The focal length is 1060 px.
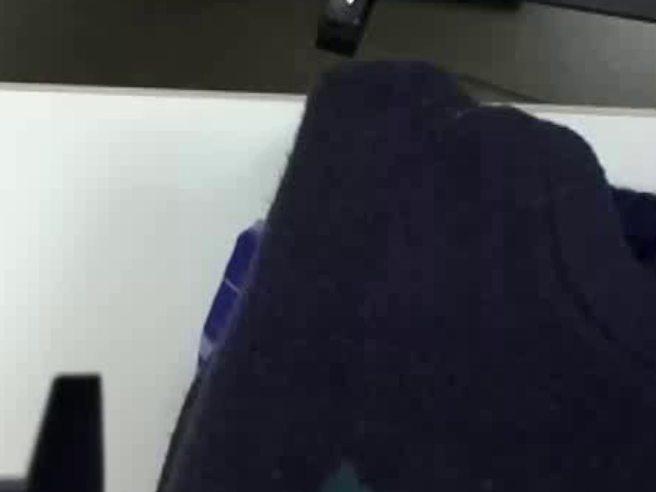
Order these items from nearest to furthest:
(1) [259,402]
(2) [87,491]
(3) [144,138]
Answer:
(2) [87,491]
(1) [259,402]
(3) [144,138]

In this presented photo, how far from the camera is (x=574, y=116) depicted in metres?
0.447

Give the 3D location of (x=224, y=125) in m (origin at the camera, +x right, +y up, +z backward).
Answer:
(-0.044, 0.050, -0.445)

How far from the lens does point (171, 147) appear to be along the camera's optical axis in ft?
1.463

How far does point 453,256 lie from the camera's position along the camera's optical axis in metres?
0.320

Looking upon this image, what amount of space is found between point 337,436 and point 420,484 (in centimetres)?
2.8

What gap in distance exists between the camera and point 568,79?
128.8 centimetres

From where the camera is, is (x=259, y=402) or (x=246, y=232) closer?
(x=259, y=402)

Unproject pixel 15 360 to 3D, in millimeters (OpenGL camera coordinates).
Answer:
(-139, -51, -458)

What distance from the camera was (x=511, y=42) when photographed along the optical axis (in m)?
1.281

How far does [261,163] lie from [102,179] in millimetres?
68

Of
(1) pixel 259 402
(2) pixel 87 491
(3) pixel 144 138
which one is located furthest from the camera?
(3) pixel 144 138

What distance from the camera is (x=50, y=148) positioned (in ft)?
1.459

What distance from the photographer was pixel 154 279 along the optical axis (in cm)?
45.3

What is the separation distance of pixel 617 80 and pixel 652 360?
1.012 m

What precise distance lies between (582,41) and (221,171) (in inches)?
36.28

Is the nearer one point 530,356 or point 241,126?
point 530,356

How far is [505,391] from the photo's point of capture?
0.321m

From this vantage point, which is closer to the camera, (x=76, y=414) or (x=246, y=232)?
(x=76, y=414)

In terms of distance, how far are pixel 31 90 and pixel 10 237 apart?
6.4 cm

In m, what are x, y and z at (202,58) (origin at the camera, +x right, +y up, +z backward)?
(-0.154, 0.227, -1.294)

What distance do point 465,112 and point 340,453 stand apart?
107 millimetres

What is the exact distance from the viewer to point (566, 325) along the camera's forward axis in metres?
0.329
